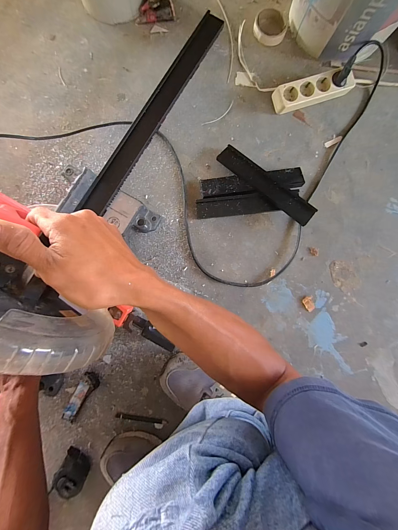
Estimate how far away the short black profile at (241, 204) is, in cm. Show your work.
Opposite edges: (196, 218), (278, 209)
True size ≈ 19.9 cm
Size in pixels = √((278 - 196)² + (218 - 209)²) = 82 px
Focal length ≈ 240 px
Distance = focal length × true size / size in pixels = 240 × 19.9 / 82 = 58.2 cm
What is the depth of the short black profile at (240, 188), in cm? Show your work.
Opposite edges: (200, 188), (303, 177)
True size ≈ 25.5 cm
Size in pixels = √((303 - 200)² + (188 - 177)²) = 104 px
Distance = focal length × true size / size in pixels = 240 × 25.5 / 104 = 58.8 cm
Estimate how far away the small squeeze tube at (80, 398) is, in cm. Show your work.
Opposite edges: (95, 372), (65, 420)
True size ≈ 12.1 cm
Size in pixels = √((95 - 65)² + (420 - 372)²) = 57 px
Distance = focal length × true size / size in pixels = 240 × 12.1 / 57 = 50.9 cm
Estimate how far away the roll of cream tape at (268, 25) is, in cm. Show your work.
Opposite edges: (270, 7), (270, 47)
True size ≈ 10.6 cm
Size in pixels = 47 - 7 = 40 px
Distance = focal length × true size / size in pixels = 240 × 10.6 / 40 = 63.6 cm
